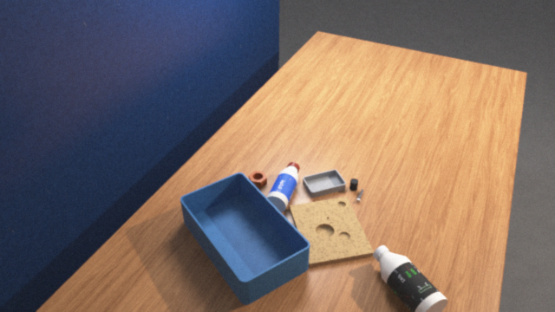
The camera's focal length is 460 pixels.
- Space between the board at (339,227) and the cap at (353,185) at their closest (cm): 3.4
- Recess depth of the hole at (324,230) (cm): 0.9
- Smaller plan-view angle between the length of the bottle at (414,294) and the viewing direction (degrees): 29
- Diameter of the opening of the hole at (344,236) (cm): 2.4
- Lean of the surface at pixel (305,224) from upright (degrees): 90
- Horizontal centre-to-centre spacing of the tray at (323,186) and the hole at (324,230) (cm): 14.9
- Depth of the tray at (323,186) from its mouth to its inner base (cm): 1.5
